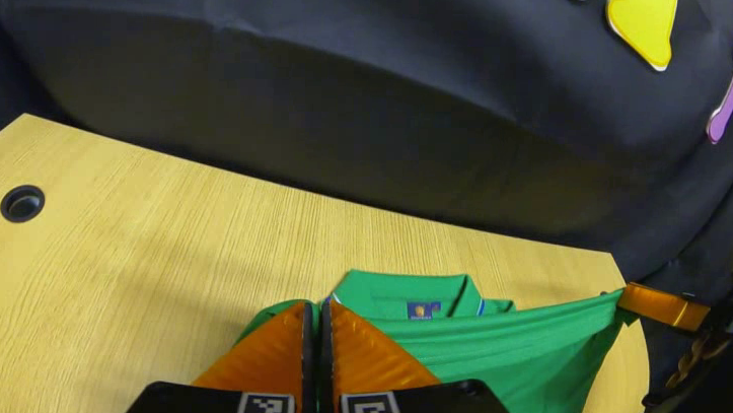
**Question:** What is the true 3D distance from the green polo shirt @ (514, 356) to the wooden table @ (98, 280)? [meters] A rough figure will do. Answer in a sentence.
**Answer:** In the real scene, the green polo shirt @ (514, 356) and the wooden table @ (98, 280) are separated by 0.35 metres, point to point.

**Question:** At what distance from the camera does the wooden table @ (98, 280) appear? [meters] A rough figure will do. Tell me briefly.
**Answer:** The wooden table @ (98, 280) sits 0.18 metres from the camera.

**Question:** What's the camera's distance to pixel (130, 125)? [meters] A rough figure will do. Answer in a sentence.
**Answer:** Judging by eye, pixel (130, 125) is 0.28 metres from the camera.

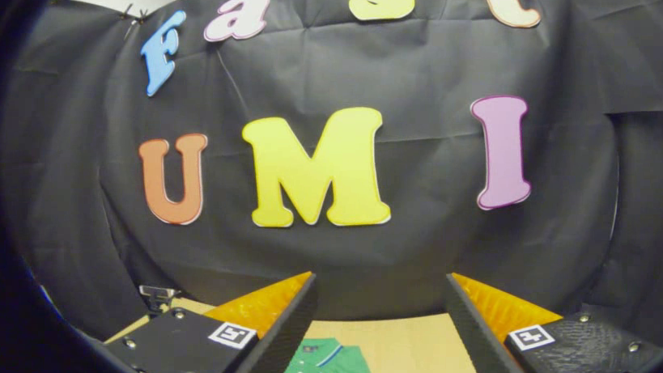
**Question:** What is the true 3D distance from pixel (218, 142) to pixel (241, 189)? [meters] A rough figure will do. Answer in a sentence.
**Answer:** In the real scene, pixel (218, 142) and pixel (241, 189) are separated by 0.17 metres, point to point.

**Question:** At what distance from the camera does pixel (344, 275) appear? [meters] A rough figure will do. Tell me briefly.
**Answer:** Pixel (344, 275) sits 0.62 metres from the camera.

**Question:** What's the camera's distance to pixel (218, 142)? [meters] A rough figure will do. Answer in a sentence.
**Answer:** Judging by eye, pixel (218, 142) is 0.69 metres from the camera.

